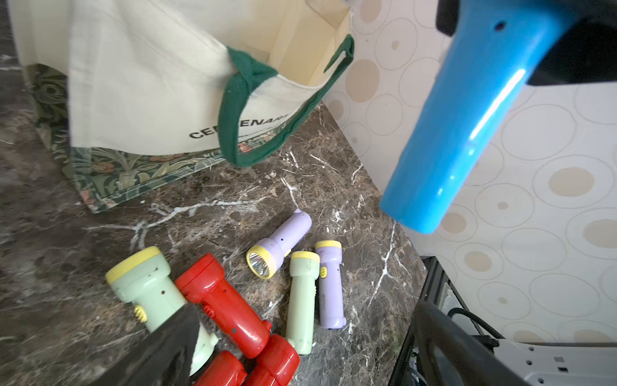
Query: Jaw opening for the pale green flashlight at (x=305, y=260)?
Result: About 36 mm, judging by the image.
Query: Quick one: the lilac flashlight at (x=328, y=250) or the green handle at (x=254, y=73), which is farther out from the camera?
Result: My answer is the lilac flashlight.
